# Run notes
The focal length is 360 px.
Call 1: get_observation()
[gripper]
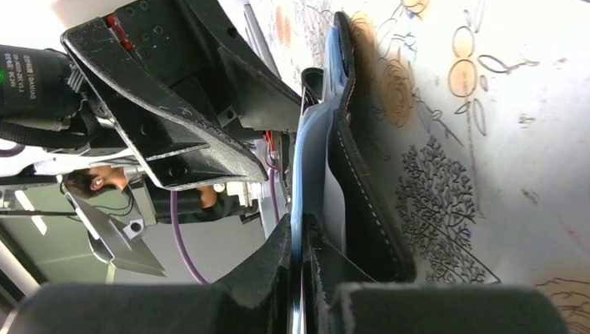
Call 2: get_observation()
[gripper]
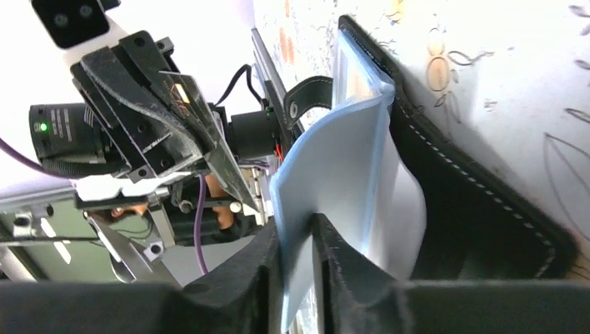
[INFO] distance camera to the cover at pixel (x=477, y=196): 97 mm
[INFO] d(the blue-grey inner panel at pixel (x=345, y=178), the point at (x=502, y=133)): 59 mm
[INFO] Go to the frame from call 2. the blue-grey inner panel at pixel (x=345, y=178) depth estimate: 139 mm
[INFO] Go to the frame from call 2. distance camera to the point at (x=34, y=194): 804 mm
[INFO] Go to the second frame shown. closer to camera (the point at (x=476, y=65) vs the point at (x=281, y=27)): the point at (x=476, y=65)
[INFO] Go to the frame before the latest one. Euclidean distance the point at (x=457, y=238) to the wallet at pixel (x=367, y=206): 33 mm
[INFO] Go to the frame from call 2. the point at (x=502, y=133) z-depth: 92 mm
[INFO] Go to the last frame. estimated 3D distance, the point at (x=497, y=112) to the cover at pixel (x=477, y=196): 23 mm
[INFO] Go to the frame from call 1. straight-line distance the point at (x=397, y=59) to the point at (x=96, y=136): 265 mm
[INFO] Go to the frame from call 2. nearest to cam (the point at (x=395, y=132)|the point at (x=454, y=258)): the point at (x=454, y=258)
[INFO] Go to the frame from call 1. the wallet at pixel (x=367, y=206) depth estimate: 114 mm
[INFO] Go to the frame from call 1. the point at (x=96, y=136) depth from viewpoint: 305 mm
